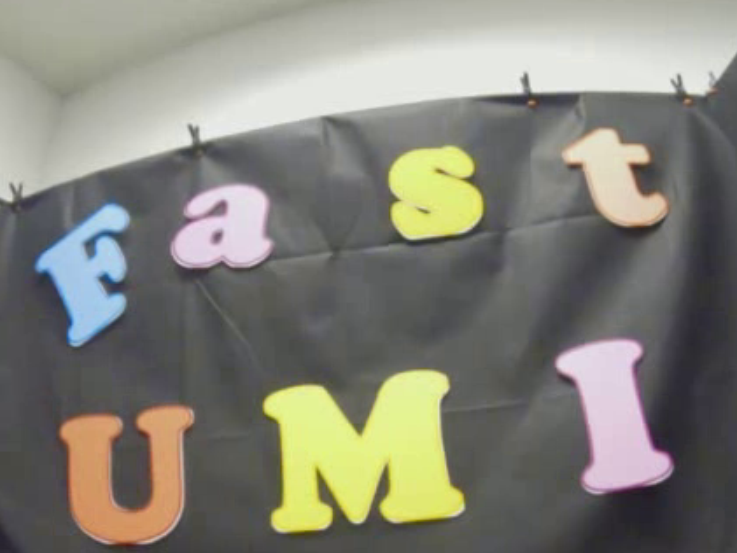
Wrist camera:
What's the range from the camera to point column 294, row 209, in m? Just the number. 1.255
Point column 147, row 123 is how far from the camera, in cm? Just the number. 191.2
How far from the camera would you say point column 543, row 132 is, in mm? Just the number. 1266
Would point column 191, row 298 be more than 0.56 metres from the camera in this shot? Yes
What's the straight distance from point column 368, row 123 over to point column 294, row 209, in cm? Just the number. 31.3
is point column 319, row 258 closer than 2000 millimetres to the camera Yes
